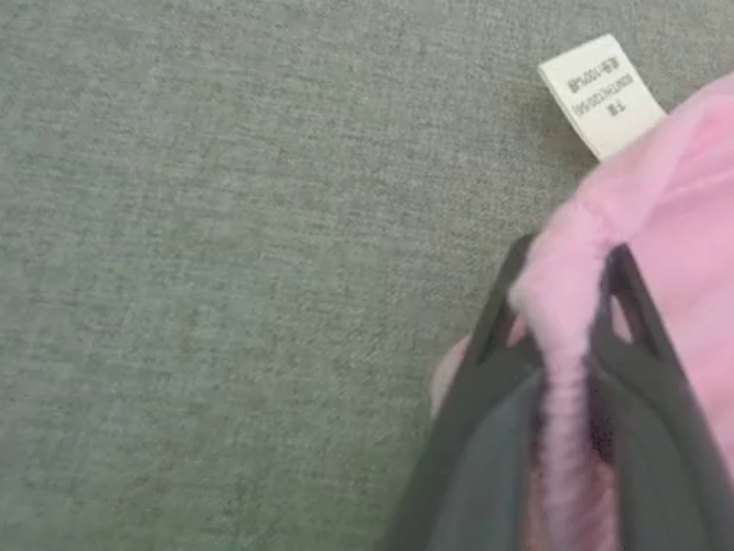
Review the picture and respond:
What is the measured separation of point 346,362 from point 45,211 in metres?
0.056

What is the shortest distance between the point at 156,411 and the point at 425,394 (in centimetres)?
4.1

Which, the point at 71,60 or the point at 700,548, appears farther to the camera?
the point at 71,60

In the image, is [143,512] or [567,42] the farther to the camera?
[567,42]

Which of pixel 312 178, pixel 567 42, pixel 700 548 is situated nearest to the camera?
pixel 700 548

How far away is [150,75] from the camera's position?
0.479 ft

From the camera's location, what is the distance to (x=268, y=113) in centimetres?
14.5

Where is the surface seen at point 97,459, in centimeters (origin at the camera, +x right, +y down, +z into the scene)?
(-3.8, 2.6, 11.7)

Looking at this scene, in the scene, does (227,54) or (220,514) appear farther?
(227,54)

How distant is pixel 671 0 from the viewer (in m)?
0.171

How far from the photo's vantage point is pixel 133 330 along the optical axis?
0.411 ft

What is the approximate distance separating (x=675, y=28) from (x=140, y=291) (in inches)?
5.40

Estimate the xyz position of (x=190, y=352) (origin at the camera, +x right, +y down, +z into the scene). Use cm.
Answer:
(-2.7, 1.2, 12.4)

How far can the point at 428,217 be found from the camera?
0.449 ft

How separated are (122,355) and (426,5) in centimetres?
9.7

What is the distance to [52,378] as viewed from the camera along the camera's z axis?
0.399 feet

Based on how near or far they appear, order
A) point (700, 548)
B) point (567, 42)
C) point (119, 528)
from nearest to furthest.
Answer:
point (700, 548) < point (119, 528) < point (567, 42)

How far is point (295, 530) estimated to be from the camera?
0.114 metres

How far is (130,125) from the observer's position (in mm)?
141

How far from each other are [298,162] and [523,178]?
0.146 ft

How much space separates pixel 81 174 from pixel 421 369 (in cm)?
6.8

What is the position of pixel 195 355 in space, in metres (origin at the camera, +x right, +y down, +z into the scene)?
(-0.026, 0.012, 0.124)

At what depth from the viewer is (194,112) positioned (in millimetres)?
143
